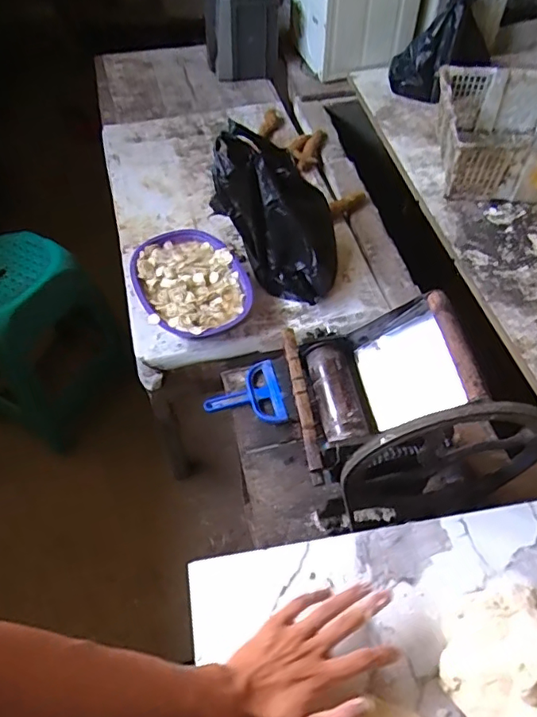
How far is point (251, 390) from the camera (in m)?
0.97
